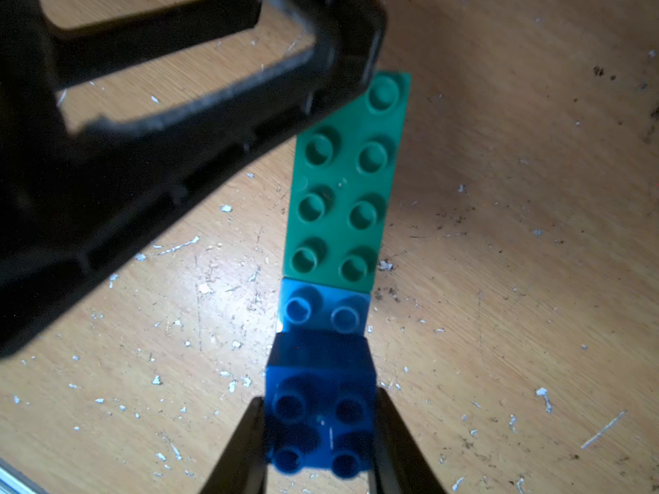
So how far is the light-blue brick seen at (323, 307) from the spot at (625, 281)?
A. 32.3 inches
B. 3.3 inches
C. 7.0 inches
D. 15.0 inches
C.
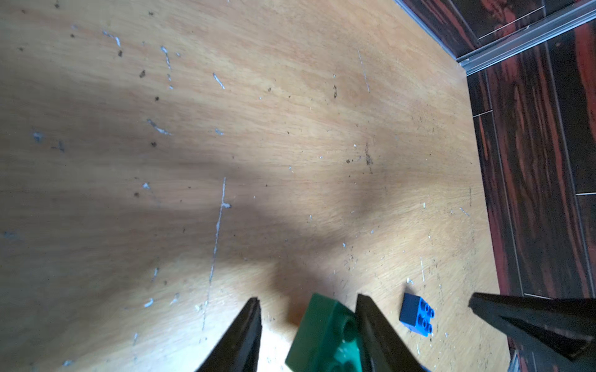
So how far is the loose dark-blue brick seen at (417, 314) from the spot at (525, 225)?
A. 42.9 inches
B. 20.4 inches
B.
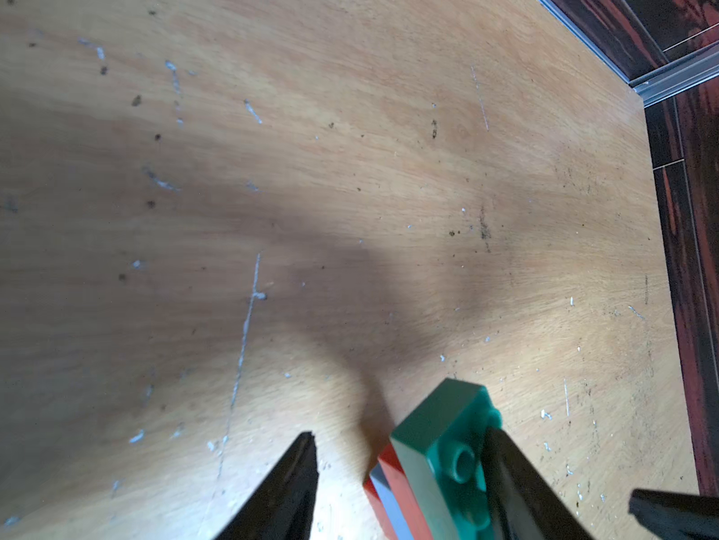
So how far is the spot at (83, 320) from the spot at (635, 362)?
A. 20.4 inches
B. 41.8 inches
A.
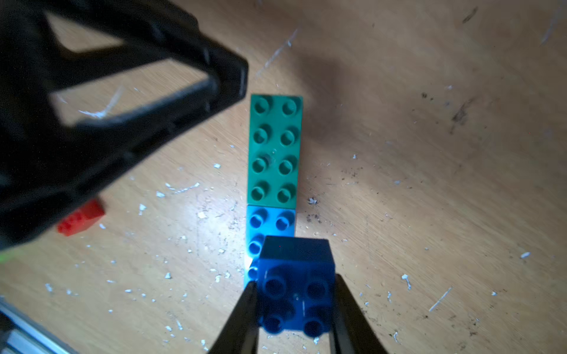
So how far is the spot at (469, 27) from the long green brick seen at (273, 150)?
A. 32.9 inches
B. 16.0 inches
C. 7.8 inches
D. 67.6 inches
C.
